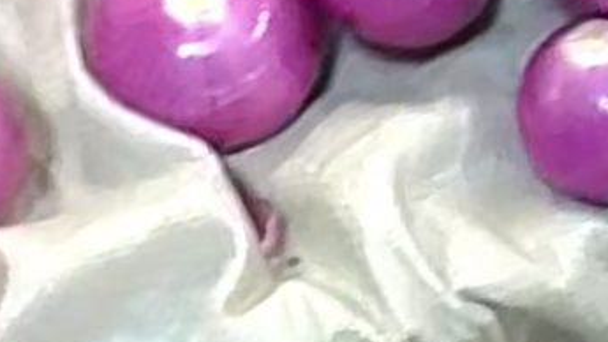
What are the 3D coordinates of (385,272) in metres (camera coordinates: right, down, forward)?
(0.029, 0.037, 0.485)

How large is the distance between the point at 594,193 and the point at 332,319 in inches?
4.33

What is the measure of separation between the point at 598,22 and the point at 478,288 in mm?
111

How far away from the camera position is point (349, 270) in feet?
1.636

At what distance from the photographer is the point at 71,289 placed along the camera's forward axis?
0.490 m

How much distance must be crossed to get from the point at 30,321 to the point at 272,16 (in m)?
0.151

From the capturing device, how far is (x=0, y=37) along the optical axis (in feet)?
1.991

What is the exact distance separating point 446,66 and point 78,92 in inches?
5.88

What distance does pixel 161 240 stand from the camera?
49.2 cm

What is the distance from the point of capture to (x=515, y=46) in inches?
21.80

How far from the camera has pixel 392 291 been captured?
0.483m

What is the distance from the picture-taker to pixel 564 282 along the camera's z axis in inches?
18.96

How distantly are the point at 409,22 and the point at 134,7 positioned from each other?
0.358ft

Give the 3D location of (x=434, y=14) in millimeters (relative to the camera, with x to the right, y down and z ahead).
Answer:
(51, -62, 524)

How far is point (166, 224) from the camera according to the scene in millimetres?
490

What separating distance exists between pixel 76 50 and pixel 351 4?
0.386 ft

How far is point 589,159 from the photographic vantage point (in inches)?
19.38

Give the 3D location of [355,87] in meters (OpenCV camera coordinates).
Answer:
(0.021, -0.035, 0.552)
